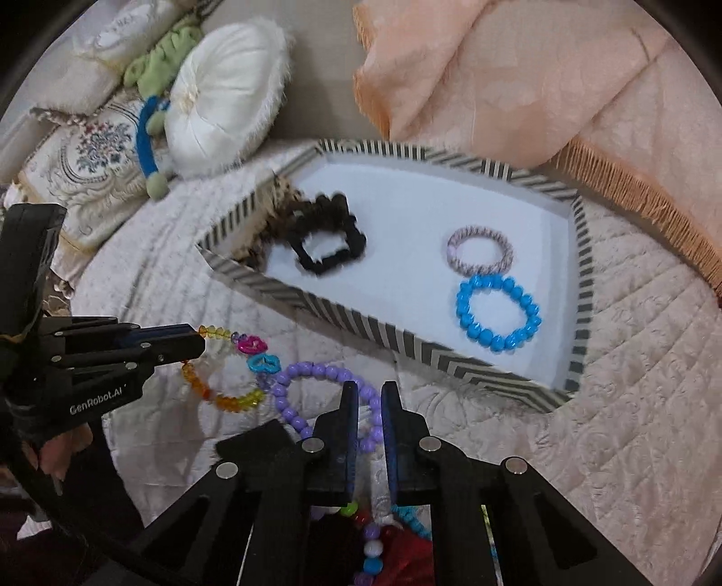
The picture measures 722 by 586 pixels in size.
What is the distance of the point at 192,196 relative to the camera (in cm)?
39.7

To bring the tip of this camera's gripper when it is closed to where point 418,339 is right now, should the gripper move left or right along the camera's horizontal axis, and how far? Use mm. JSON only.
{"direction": "right", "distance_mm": 28}

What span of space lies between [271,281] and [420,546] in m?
0.183

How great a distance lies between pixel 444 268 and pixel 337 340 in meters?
0.099

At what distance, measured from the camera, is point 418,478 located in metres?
0.068

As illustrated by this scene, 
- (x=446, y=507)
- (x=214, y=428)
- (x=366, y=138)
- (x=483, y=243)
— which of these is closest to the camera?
(x=446, y=507)

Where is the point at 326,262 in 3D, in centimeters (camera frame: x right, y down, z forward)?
(-2.9, -4.6, 21.8)

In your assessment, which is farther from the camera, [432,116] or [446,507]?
[432,116]

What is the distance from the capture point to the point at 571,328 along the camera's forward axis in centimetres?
15.1

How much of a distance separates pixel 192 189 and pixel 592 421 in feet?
2.104

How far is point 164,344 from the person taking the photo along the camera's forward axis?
5.54 inches

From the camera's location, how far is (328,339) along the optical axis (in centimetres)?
19.3

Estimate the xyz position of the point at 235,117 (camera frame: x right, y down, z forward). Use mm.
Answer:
(-216, -343, 342)

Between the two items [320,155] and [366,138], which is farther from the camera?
[366,138]

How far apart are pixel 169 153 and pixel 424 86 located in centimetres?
58.3

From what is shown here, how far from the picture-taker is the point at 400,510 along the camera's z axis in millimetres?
115

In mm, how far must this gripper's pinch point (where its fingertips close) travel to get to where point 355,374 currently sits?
47

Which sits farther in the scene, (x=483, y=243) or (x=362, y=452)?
(x=483, y=243)

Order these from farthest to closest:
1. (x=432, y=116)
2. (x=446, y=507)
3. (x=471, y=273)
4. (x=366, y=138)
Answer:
(x=366, y=138) → (x=432, y=116) → (x=471, y=273) → (x=446, y=507)

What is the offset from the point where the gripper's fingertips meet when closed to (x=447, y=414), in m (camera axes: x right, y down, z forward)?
(0.049, 0.019, 0.024)

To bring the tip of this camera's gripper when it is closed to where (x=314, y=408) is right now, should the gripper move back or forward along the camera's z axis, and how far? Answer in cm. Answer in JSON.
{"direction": "forward", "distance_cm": 3.7}

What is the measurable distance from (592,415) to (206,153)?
0.631 meters

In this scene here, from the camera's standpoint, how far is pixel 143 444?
159 millimetres

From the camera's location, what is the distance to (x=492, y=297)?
0.188m

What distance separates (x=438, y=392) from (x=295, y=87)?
1.904 feet

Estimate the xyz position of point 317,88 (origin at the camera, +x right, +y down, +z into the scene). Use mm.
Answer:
(-85, -436, 382)

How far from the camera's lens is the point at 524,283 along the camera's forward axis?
0.626 feet
